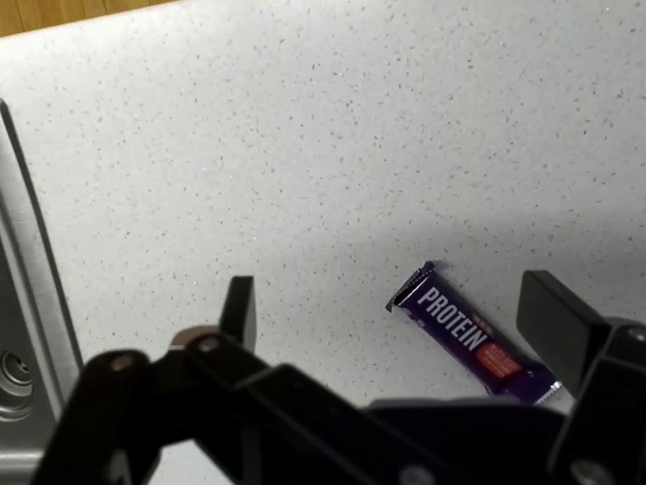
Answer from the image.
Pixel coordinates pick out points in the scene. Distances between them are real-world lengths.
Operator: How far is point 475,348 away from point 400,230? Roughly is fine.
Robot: 0.11m
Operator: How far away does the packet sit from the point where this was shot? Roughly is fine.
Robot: 0.38m
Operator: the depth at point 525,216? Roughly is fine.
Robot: 0.37m
